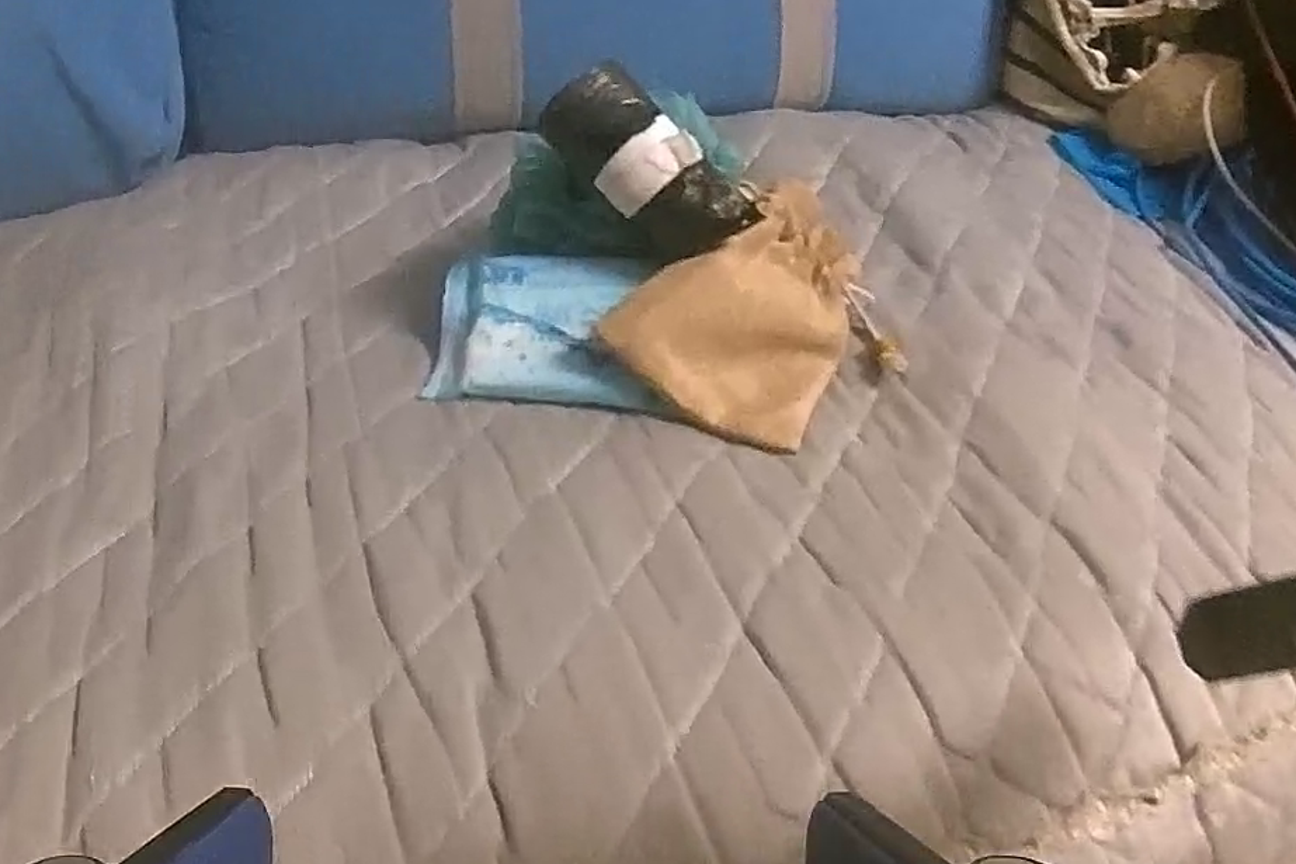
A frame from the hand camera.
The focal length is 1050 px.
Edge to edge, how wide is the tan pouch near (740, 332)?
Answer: 7.6 centimetres
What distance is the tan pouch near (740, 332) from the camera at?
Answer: 40.3 centimetres
